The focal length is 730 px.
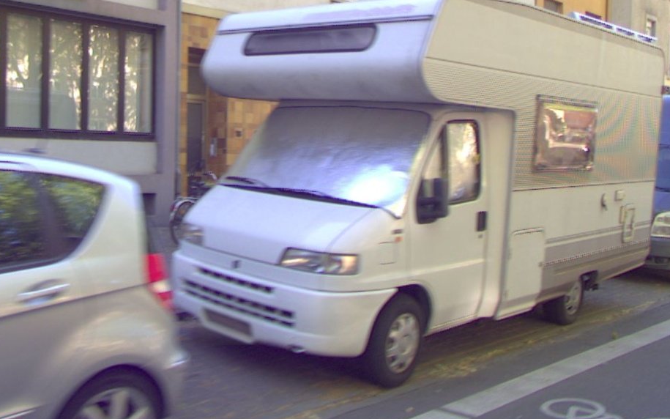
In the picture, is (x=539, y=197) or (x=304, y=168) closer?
(x=304, y=168)

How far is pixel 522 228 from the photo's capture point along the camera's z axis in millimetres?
6527

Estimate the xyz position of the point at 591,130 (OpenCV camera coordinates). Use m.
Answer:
(2.39, -0.75, 7.61)

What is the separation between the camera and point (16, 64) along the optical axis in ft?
34.8

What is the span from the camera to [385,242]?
526cm

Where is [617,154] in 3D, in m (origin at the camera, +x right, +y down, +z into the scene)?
(2.81, -0.57, 8.16)

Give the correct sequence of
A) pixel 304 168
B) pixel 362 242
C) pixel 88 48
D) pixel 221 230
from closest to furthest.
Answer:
pixel 362 242, pixel 221 230, pixel 304 168, pixel 88 48

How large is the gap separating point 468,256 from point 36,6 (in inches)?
310

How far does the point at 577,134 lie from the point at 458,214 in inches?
84.3

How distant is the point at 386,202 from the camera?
18.5ft

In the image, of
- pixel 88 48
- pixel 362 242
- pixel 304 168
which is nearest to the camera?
pixel 362 242

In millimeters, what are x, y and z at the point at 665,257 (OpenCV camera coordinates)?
(4305, 586, 10928)

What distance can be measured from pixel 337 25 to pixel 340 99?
87cm

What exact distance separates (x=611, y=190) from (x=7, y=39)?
27.8ft

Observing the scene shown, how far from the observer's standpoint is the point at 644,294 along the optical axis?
9.89 metres

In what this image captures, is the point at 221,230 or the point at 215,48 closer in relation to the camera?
the point at 221,230

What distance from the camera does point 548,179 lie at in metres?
6.83

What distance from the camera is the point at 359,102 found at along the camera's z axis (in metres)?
6.22

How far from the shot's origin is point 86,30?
37.0 feet

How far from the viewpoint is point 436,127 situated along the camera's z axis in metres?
5.71

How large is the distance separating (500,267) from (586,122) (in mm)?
1946

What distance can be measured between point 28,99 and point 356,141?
7.00m

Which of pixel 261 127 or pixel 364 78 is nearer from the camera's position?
pixel 364 78
